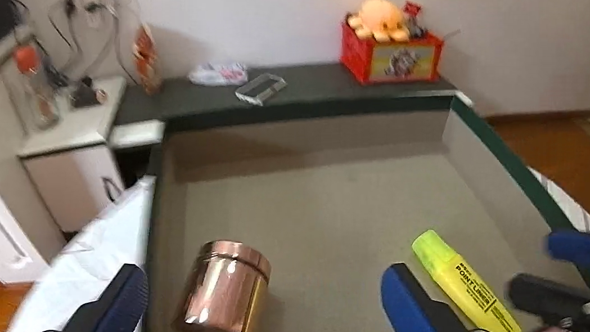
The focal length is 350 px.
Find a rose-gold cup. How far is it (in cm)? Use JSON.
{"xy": [227, 285], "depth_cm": 17.4}
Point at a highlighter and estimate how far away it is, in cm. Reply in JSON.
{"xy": [442, 262], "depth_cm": 20.5}
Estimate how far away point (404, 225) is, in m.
0.251
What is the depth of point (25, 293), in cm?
94.7
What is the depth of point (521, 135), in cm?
155.8
